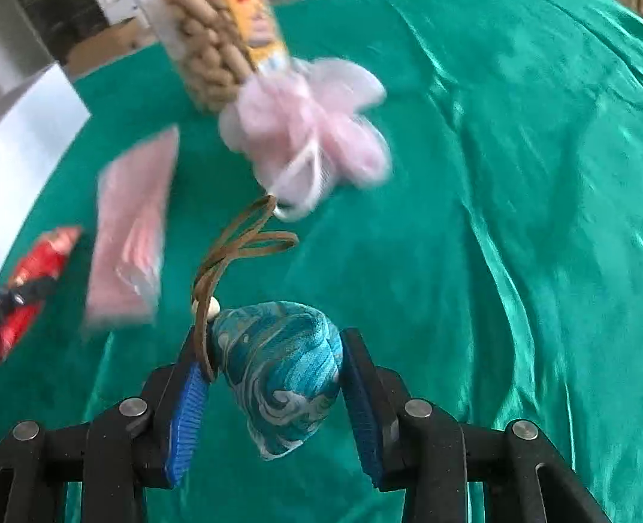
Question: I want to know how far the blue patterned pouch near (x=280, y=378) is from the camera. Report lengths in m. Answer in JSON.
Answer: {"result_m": 0.096}

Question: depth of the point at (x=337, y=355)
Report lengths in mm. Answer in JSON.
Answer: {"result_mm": 104}

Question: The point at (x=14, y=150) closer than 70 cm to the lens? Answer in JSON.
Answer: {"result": true}

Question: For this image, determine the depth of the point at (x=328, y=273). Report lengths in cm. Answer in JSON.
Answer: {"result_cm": 21.1}

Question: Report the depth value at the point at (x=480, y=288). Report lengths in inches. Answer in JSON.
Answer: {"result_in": 7.3}

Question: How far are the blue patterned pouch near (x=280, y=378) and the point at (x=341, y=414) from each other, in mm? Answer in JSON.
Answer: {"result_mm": 85}

